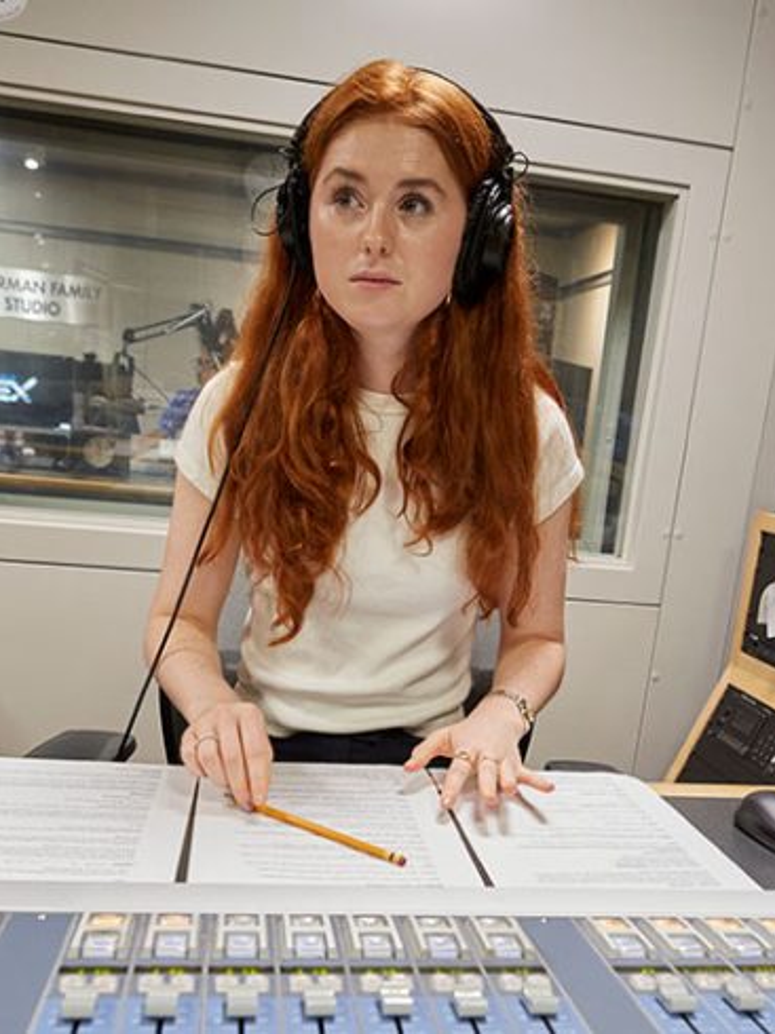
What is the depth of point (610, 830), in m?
0.614
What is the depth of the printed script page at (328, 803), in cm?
59.7
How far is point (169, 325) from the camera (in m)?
1.748
